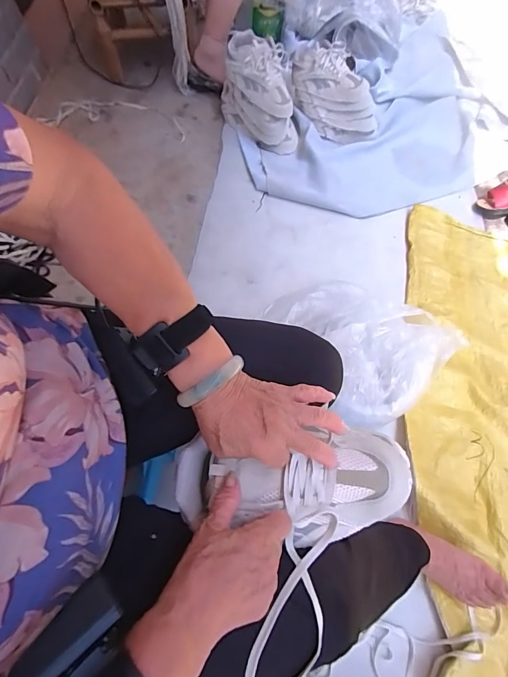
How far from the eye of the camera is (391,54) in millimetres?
1189

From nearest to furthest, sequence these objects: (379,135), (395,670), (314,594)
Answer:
(314,594)
(395,670)
(379,135)

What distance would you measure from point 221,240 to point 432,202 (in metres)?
0.627

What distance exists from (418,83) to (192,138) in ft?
2.558

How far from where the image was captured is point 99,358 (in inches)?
15.05

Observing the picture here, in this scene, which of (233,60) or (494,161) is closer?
(233,60)

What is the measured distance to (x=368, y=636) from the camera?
0.653 meters

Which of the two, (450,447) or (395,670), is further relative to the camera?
(450,447)

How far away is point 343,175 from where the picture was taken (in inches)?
40.77

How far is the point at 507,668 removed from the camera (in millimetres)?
630

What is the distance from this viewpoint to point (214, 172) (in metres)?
1.060

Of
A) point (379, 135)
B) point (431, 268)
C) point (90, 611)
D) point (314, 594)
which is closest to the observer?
point (90, 611)

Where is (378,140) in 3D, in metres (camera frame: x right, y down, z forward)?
(0.384, -0.612, 1.088)

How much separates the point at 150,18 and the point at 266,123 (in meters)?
0.445

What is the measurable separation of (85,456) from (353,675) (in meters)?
0.630

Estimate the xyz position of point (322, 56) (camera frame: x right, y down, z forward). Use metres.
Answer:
(0.198, -0.799, 1.002)

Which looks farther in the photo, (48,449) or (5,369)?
(48,449)

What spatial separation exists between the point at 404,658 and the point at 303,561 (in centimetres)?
45.9

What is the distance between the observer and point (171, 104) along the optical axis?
1.157m

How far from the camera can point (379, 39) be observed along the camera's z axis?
118.6 centimetres

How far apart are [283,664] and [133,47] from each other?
1.601m

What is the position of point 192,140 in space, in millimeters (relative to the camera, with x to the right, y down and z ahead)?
(-175, -597, 1113)

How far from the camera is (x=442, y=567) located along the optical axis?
0.618 meters
